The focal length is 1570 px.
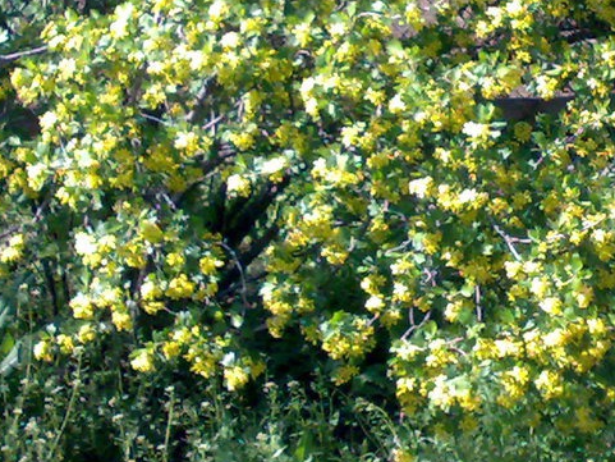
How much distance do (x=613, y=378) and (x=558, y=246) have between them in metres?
0.25

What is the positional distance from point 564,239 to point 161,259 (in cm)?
71

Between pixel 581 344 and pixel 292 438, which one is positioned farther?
pixel 292 438

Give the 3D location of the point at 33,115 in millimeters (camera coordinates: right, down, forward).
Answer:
(-531, -225, 3112)

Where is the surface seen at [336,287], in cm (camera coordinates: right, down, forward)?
(6, 11, 305)

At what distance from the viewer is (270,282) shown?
9.07 ft

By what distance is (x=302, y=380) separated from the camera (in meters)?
3.35

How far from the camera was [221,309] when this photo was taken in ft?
9.71

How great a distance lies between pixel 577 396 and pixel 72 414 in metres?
1.14

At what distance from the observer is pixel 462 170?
2.54 m

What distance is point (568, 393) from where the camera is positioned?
94.4 inches

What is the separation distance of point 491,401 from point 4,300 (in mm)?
1185

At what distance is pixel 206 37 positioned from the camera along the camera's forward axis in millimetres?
2533

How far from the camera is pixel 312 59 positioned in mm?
2663

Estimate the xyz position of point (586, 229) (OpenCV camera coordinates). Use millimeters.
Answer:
(428, -1, 2396)

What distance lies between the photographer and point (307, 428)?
10.1 feet

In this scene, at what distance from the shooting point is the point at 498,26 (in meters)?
2.70

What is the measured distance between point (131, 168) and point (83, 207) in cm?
18

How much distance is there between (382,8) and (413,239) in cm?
38

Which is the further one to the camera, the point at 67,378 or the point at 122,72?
the point at 67,378

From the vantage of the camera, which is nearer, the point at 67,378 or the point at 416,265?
the point at 416,265
